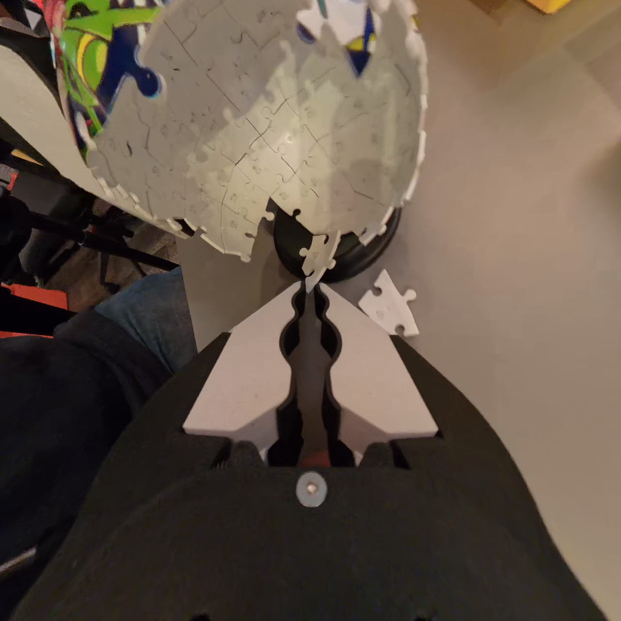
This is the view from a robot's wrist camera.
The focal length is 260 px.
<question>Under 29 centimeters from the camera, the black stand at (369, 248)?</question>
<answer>Yes.</answer>
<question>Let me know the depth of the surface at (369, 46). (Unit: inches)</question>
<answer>2.4 inches.</answer>
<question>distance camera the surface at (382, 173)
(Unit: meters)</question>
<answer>0.129 meters.</answer>
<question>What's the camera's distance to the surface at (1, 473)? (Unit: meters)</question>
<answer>0.135 meters.</answer>
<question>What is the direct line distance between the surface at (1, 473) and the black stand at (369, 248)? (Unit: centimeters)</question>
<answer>23.1 centimeters.</answer>
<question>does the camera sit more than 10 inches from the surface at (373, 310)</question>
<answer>No.</answer>
